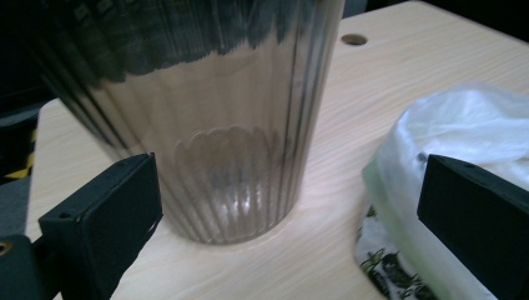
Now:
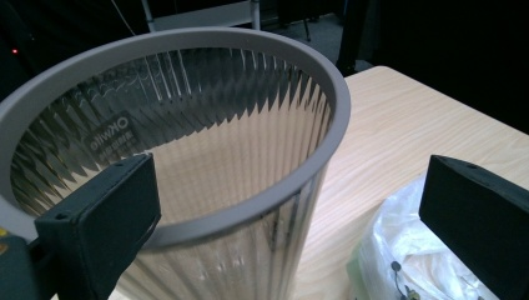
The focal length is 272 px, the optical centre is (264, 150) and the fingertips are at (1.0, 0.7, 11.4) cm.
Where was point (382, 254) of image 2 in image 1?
[407, 145]
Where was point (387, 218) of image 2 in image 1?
[412, 127]
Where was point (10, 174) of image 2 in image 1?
out of view
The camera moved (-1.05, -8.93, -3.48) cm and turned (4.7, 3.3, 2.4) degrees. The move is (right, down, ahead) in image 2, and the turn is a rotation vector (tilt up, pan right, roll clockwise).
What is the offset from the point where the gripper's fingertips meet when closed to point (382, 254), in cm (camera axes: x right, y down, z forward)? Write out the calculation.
In image 1: (407, 145)
Lens distortion: small
With the camera's turn undone = (407, 145) rotated by (-4.7, -3.3, -2.4) degrees = (388, 162)
Parallax in y = 162 - 254 = -92 px
Pixels from centre = 162 - 150 = 12 px
Depth = (focal length * move down - pixels from centre * move ahead) / parallax = (272 * (-8.93) - 12 * (-3.48)) / (-92) = (-2428.96 - (-41.76)) / (-92) = -2387.2 / (-92) = 25.9 cm
Right of the camera = (x - centre x) * depth / focal length = (382 - 264) * 25.9 / 272 = 11.2 cm
Down from the camera = (y - centre y) * depth / focal length = (254 - 150) * 25.9 / 272 = 9.9 cm
Offset = (right, down, depth) - fingertips = (11.2, 9.9, 25.9) - (1.0, 0.7, 11.4) = (10.2, 9.2, 14.5) cm
Would closing now pinch that exact spot? no
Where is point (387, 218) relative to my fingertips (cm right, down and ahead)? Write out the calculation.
In image 1: (412, 127)
Lens distortion: small
With the camera's turn undone = (412, 127) rotated by (-4.7, -3.3, -2.4) degrees = (391, 144)
Parallax in y = 144 - 218 = -74 px
Pixels from centre = 144 - 150 = -6 px
Depth = (focal length * move down - pixels from centre * move ahead) / parallax = (272 * (-8.93) - (-6) * (-3.48)) / (-74) = (-2428.96 - 20.88) / (-74) = -2449.84 / (-74) = 33.1 cm
Right of the camera = (x - centre x) * depth / focal length = (387 - 264) * 33.1 / 272 = 15.0 cm
Down from the camera = (y - centre y) * depth / focal length = (218 - 150) * 33.1 / 272 = 8.3 cm
Offset = (right, down, depth) - fingertips = (15.0, 8.3, 33.1) - (1.0, 0.7, 11.4) = (14.0, 7.6, 21.7) cm
Would closing now pinch that exact spot? no
